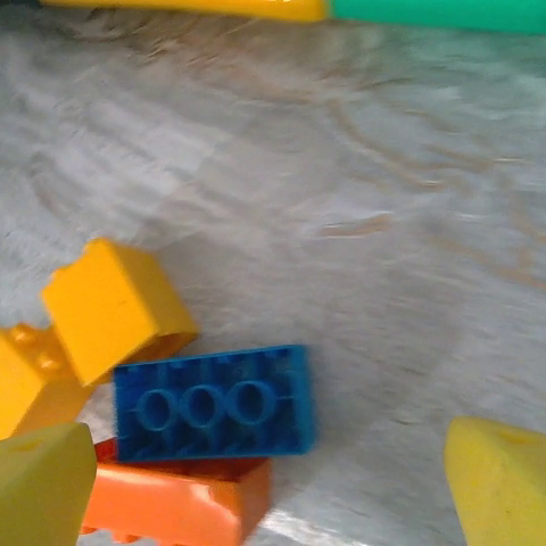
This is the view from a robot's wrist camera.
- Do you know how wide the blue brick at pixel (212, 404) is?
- 31 millimeters
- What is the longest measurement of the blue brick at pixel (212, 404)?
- 66 millimeters
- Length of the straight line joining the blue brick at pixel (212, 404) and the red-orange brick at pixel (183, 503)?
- 30 millimeters
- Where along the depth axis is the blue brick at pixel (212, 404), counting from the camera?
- 143 millimeters
